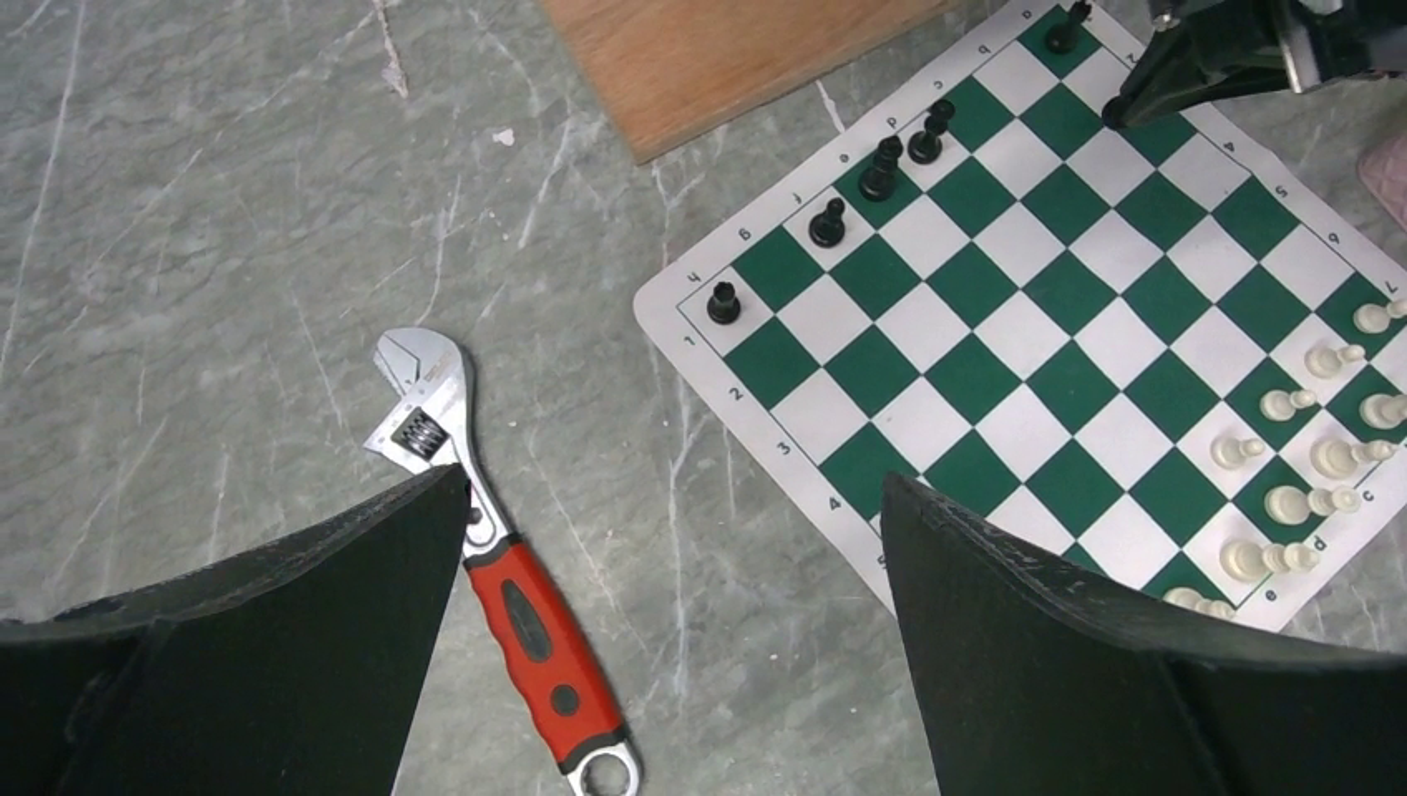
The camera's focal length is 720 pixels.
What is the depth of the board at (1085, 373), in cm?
36.7
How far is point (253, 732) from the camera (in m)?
0.08
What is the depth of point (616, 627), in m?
0.35
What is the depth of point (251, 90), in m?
0.41
